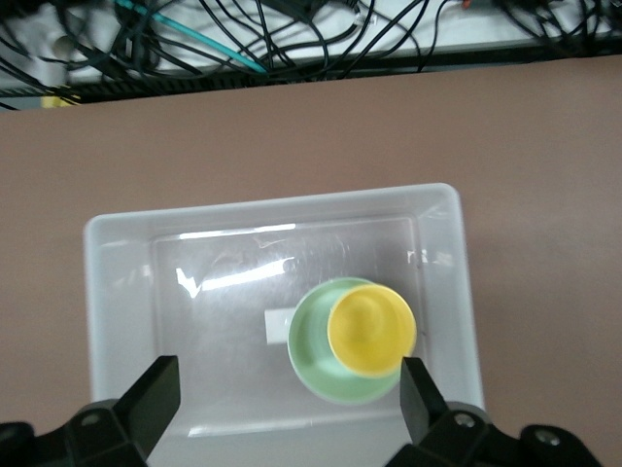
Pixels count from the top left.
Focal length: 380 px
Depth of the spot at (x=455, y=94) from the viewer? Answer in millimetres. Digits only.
426
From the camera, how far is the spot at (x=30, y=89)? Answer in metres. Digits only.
0.443
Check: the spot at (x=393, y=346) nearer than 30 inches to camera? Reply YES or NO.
YES
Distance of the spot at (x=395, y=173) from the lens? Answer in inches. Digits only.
16.5
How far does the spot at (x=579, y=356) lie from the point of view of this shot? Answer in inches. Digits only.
15.8
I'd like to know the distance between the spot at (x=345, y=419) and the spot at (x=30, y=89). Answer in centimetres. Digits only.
52.3
